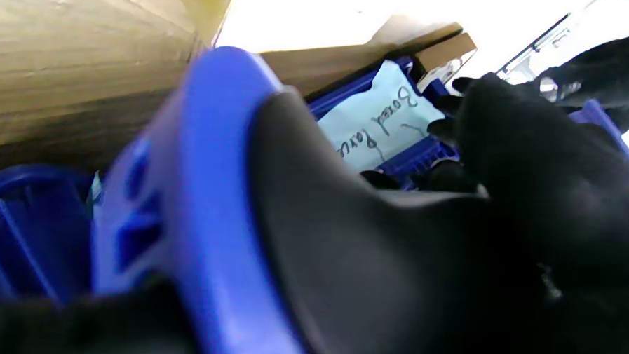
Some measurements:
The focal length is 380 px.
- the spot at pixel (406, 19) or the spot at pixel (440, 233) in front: spot at pixel (440, 233)
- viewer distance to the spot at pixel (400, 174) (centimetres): 41
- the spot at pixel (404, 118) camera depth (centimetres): 43
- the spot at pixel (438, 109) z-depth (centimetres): 43
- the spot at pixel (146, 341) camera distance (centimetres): 5
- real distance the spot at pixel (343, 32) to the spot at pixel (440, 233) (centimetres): 20
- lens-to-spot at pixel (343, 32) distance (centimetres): 24
